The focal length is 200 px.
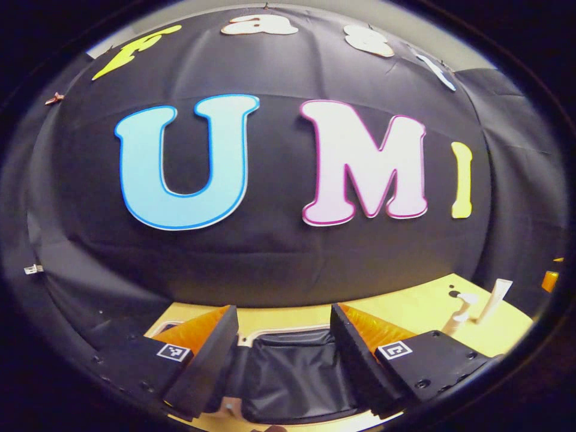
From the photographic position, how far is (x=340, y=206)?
414 millimetres

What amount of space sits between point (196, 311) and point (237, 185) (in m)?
0.466

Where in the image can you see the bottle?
(459, 312)

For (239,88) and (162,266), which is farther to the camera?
(162,266)

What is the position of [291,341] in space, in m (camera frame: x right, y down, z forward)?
(0.011, 0.313, 0.341)

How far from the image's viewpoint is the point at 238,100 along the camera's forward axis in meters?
0.334

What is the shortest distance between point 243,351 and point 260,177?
42.7cm

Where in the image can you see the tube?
(494, 294)

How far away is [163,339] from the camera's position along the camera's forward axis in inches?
2.65

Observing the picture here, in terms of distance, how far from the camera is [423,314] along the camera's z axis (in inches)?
16.17

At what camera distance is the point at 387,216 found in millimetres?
441

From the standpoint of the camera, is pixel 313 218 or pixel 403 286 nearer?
pixel 313 218

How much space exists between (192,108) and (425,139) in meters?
0.628

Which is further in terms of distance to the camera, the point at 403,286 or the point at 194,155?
the point at 403,286

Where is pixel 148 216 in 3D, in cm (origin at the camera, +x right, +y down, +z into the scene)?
(-30.6, 0.0, 34.3)

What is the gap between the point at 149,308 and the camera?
17.84 inches

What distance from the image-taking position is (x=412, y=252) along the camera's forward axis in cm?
48.7

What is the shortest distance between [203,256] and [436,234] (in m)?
0.697

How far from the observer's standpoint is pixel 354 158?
39.7 centimetres
